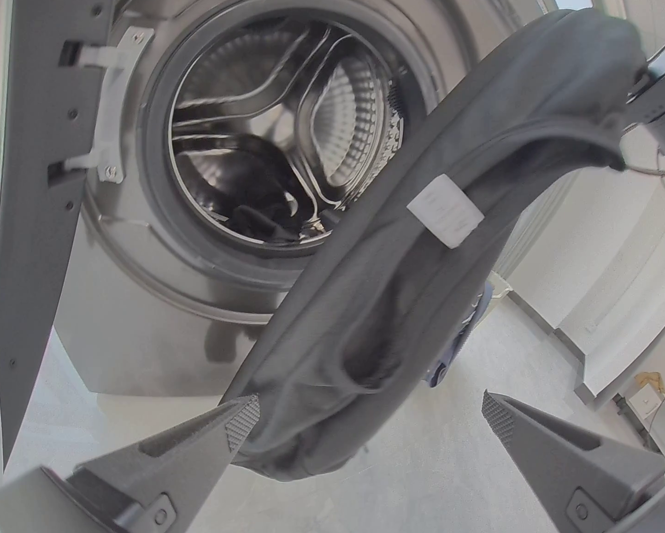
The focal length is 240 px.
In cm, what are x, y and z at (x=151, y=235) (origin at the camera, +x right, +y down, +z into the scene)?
(-18.5, -3.3, 21.6)

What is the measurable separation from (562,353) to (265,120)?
2565mm

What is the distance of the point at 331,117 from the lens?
0.465 meters

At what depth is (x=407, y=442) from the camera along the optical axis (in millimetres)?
476

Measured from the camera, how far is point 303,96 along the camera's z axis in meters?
0.413

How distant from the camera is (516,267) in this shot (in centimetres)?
195.4

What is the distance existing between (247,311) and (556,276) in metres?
2.525

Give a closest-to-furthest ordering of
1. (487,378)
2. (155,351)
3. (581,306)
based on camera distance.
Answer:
1. (155,351)
2. (487,378)
3. (581,306)

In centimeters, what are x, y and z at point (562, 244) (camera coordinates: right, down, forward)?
(208.0, -23.0, 158.7)

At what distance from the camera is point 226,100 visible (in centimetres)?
37.9

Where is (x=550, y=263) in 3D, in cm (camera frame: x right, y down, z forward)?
(201.6, -5.0, 167.3)

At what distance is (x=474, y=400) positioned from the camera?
668 millimetres

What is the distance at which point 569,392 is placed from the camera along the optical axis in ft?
3.161

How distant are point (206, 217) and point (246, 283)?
0.099m

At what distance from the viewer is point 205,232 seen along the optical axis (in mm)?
273

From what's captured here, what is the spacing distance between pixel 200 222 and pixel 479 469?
83.3 cm

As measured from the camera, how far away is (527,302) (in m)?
1.847

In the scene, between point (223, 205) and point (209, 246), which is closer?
point (209, 246)

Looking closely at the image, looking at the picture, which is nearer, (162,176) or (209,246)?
(162,176)

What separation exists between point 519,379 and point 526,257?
1.547 meters

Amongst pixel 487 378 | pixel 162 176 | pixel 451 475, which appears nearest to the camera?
pixel 162 176

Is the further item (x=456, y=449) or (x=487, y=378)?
(x=487, y=378)

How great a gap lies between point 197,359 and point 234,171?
0.369 meters
